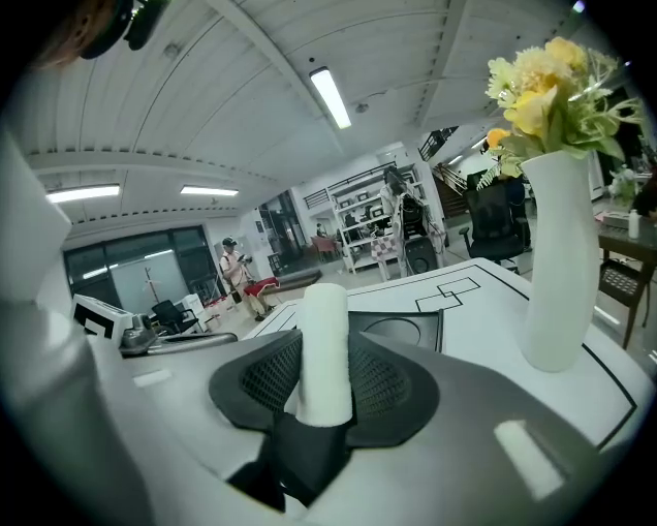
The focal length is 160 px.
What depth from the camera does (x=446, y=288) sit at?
0.348 m

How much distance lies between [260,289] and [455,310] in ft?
7.799

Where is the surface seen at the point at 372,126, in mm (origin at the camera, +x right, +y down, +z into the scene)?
(929, -2851, 2557)

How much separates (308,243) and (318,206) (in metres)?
1.291

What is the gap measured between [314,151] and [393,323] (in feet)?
12.461

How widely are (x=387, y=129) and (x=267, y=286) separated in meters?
4.147

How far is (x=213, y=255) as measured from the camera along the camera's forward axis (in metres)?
3.831

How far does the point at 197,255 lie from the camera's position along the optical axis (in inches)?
143.30

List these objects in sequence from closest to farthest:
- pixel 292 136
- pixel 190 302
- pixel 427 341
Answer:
pixel 427 341, pixel 292 136, pixel 190 302

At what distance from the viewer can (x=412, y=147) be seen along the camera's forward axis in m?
2.778

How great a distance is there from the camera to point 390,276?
255.8 centimetres

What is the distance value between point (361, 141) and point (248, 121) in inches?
102.37

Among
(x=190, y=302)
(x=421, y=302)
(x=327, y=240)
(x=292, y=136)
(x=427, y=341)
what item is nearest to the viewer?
(x=427, y=341)

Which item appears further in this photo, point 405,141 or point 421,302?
point 405,141

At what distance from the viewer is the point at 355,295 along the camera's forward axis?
530 millimetres

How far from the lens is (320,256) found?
199.27 inches

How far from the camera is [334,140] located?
2475 millimetres

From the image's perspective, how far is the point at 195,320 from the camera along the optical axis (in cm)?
231.1

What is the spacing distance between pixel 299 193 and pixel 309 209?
65.1 centimetres

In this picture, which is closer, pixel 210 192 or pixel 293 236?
pixel 210 192

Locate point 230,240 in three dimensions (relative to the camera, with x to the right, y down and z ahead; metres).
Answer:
(-1.571, -0.358, 2.252)

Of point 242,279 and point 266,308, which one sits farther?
point 266,308

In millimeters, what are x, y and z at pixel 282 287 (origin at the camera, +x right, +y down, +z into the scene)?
(-1243, 675, 4100)
